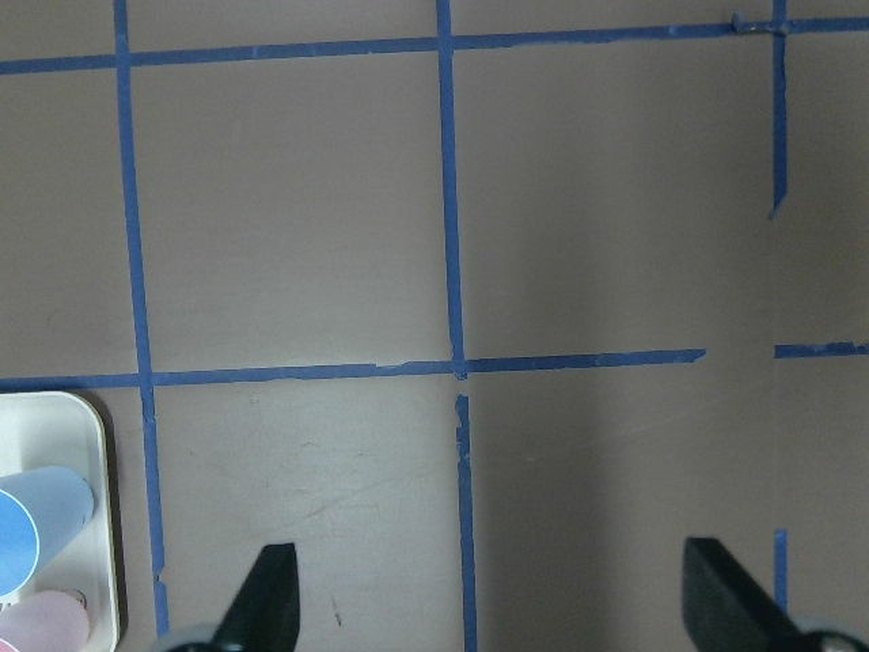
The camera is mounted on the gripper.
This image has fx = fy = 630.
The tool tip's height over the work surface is three hundred eighteen millimetres.
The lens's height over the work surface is four hundred seventy-five millimetres.
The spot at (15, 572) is eighty-four millimetres above the work surface.
